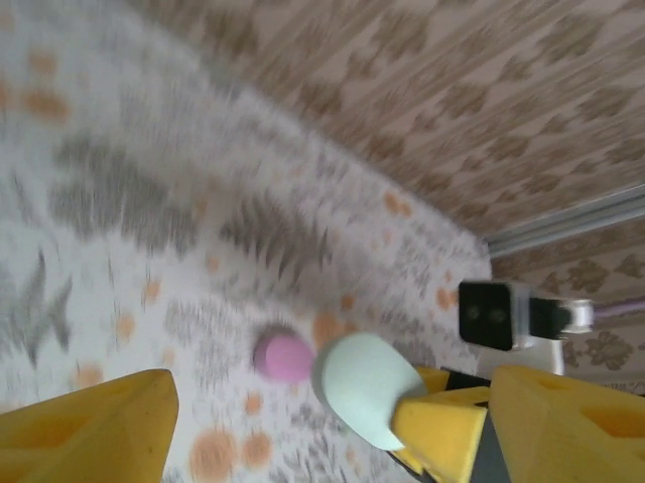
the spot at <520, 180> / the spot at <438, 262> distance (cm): 21.5
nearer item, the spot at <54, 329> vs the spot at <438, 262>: spot at <54, 329>
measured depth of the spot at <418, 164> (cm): 66.6
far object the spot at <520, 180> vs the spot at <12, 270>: spot at <520, 180>
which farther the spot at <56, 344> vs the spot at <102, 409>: spot at <56, 344>
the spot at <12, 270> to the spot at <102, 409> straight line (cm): 25.3
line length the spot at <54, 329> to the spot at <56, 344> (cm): 1.0
